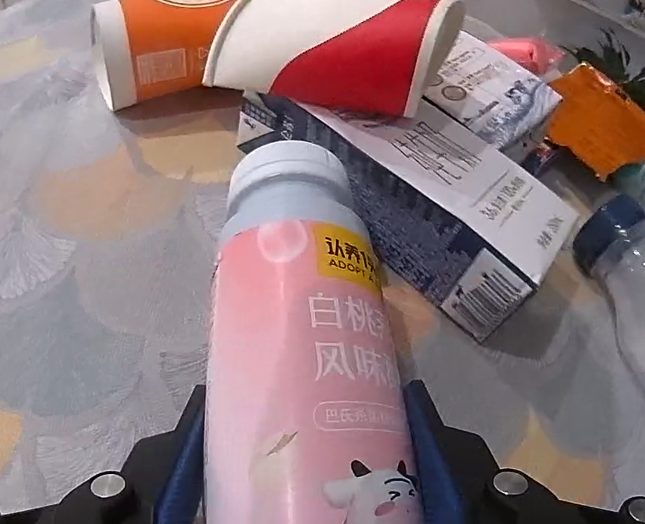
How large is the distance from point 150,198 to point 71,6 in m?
0.212

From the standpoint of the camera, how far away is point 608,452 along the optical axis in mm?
142

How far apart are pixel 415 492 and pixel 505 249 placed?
8.0 centimetres

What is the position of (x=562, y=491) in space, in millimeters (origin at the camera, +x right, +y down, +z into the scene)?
(83, 78, 131)

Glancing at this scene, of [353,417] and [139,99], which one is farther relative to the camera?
[139,99]

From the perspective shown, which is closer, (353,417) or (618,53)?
(353,417)

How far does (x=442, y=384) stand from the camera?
14.7 centimetres

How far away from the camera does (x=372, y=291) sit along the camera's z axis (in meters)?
0.113

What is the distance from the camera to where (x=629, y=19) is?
4.799 feet

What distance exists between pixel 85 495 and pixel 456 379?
120 millimetres

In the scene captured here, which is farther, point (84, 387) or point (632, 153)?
point (632, 153)

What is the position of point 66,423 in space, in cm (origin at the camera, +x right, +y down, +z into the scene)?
(-7.3, 4.6, 11.3)

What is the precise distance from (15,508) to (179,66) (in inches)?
6.75

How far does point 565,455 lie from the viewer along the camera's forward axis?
0.139 meters

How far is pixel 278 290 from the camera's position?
4.05 inches

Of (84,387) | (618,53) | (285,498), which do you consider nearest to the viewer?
(285,498)

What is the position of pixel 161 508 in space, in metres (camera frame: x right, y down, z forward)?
(-0.028, 0.043, 0.069)

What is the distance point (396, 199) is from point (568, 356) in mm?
96

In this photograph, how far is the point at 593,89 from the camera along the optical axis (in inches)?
10.13

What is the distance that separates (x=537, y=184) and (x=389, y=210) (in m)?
0.060

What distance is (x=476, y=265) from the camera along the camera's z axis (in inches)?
5.59

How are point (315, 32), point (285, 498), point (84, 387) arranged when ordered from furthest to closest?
1. point (315, 32)
2. point (84, 387)
3. point (285, 498)

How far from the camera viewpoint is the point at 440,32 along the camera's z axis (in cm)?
13.9
